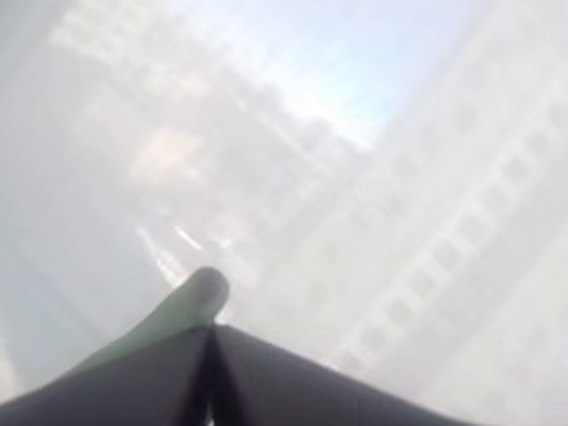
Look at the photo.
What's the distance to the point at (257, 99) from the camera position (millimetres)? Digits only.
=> 665
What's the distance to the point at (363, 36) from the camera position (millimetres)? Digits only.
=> 644
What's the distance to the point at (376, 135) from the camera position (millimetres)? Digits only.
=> 645
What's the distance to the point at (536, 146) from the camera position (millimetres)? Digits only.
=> 617
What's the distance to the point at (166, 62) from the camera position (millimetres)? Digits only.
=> 682
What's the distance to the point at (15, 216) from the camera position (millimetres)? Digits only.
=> 719
